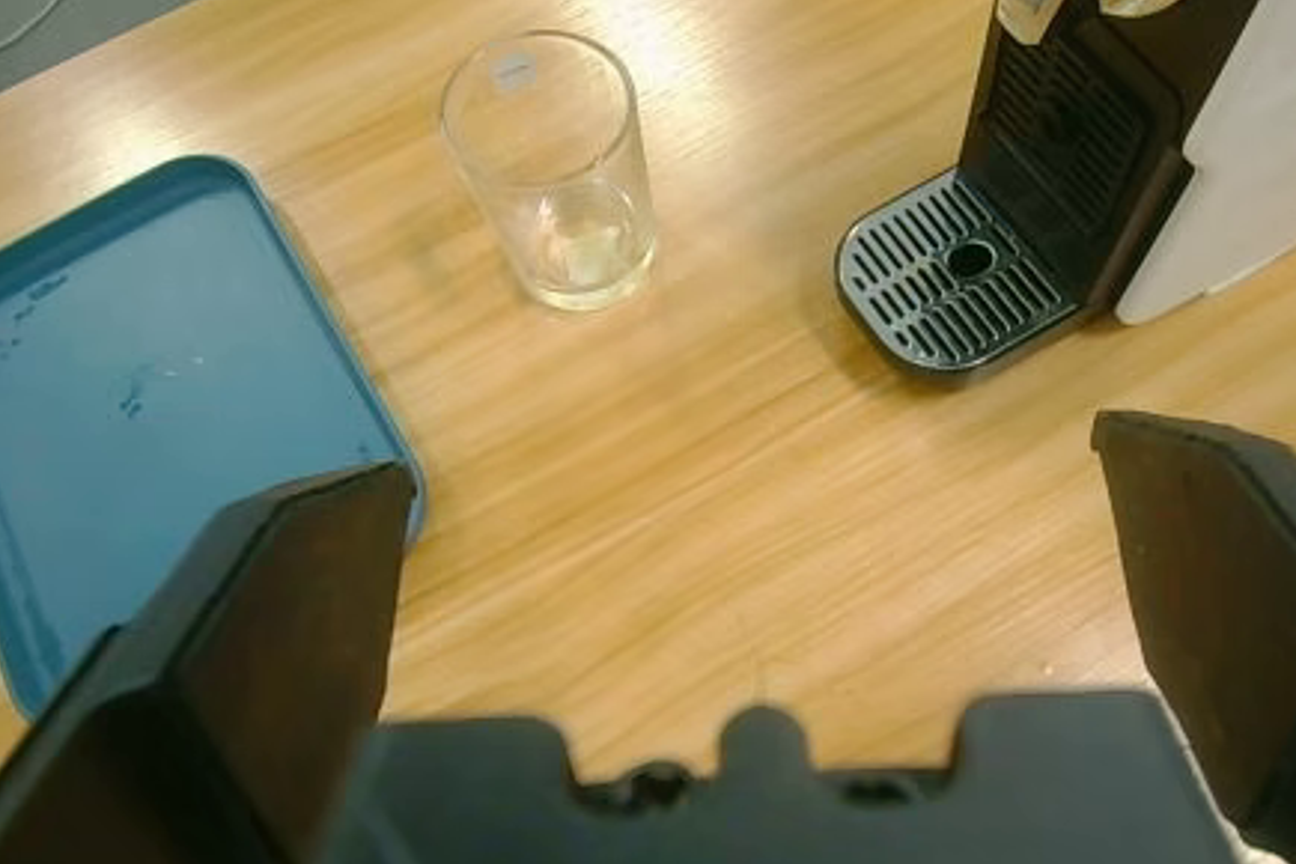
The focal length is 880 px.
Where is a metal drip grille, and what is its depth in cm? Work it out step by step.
Pixel: (942, 284)
Edge pixels: (873, 330), (1011, 235)
Size in the image = √((1011 - 873)² + (330 - 235)²) = 168 px
Real size ≈ 7.0 cm
Depth = focal length · real size / size in the image = 880 · 7.0 / 168 = 36.7 cm
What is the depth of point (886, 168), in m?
0.41
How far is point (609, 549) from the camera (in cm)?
35.0
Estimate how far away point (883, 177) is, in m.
0.40
